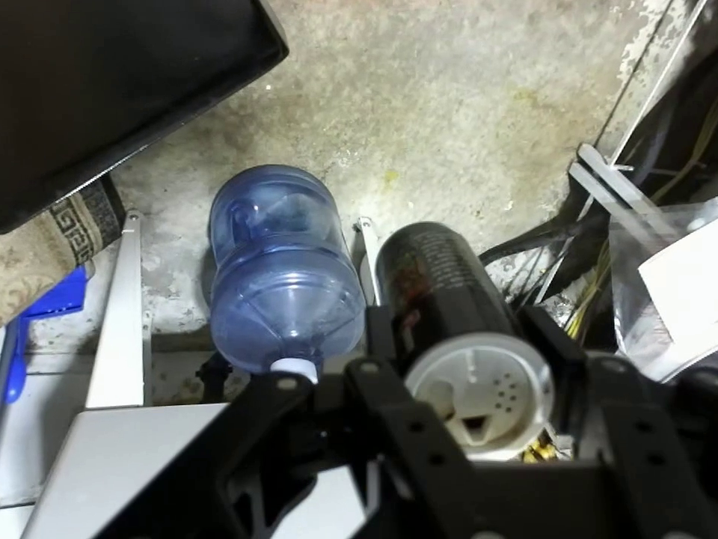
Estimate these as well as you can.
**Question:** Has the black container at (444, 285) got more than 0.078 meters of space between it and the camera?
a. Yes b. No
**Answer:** a

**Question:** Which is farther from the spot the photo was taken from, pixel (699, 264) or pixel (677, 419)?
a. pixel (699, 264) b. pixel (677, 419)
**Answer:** a

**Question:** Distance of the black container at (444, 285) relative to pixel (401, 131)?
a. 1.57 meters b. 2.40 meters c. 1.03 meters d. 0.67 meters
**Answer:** c

